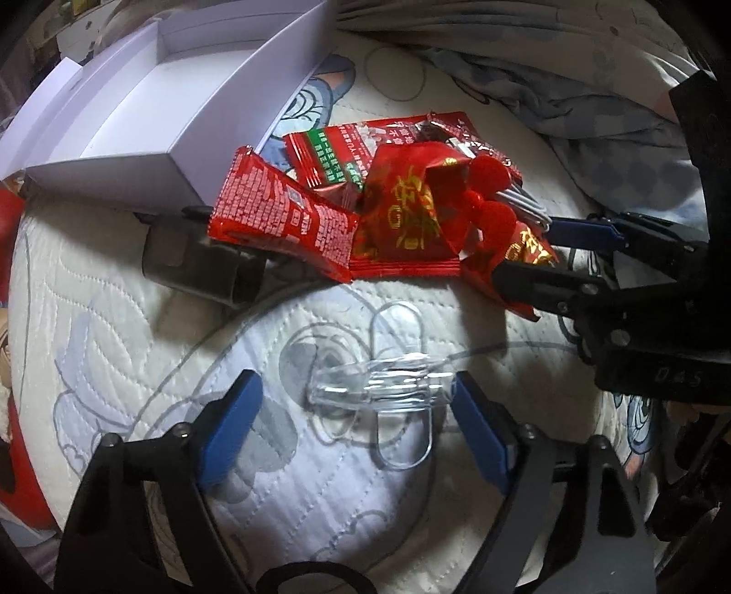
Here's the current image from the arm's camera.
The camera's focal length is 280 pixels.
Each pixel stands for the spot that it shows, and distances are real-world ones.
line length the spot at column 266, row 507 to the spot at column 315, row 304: 9.9 cm
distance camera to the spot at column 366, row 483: 10.4 cm
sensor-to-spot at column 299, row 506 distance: 9.6 cm
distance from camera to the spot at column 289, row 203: 9.8 cm
